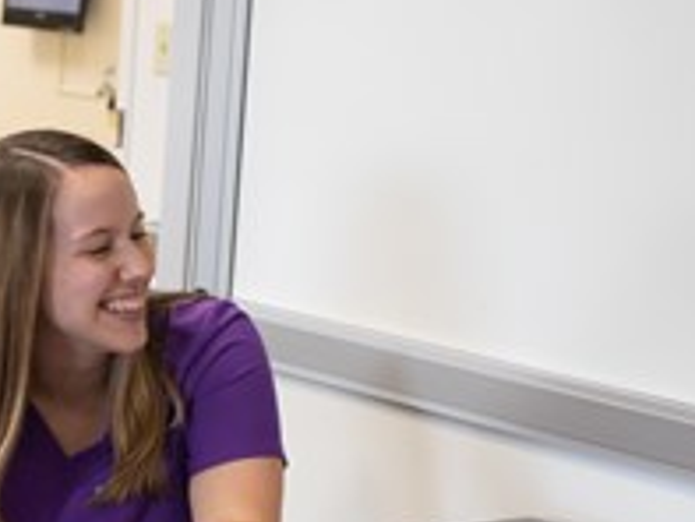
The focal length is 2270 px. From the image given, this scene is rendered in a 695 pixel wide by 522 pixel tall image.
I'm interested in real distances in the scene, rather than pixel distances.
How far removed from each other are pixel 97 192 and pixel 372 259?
70 cm

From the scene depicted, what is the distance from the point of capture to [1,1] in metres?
9.53

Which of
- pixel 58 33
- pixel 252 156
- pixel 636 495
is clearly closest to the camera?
pixel 636 495

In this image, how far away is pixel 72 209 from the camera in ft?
7.84

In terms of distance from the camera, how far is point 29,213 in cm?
239

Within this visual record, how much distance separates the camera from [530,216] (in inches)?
111

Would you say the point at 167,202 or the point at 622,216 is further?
the point at 167,202

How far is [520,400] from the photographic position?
279cm

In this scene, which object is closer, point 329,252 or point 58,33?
point 329,252

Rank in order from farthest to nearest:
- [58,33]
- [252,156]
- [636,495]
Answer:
[58,33] → [252,156] → [636,495]

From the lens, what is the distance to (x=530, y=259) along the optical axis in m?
2.81

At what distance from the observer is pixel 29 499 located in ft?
7.83

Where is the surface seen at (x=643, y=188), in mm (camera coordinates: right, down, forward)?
(346, -84, 2687)

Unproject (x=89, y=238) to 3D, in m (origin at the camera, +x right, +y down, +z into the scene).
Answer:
(-0.27, -0.02, 2.38)

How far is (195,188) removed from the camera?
324 cm

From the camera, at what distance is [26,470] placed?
2.38 m

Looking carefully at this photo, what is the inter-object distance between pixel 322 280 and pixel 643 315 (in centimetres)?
56

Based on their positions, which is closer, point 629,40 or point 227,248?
point 629,40

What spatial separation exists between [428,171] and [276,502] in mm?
678

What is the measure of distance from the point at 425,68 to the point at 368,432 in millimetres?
487

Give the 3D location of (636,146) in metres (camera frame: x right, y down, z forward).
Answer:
(0.34, -0.13, 2.69)

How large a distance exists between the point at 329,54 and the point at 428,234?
0.31 m

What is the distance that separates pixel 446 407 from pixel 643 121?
459mm
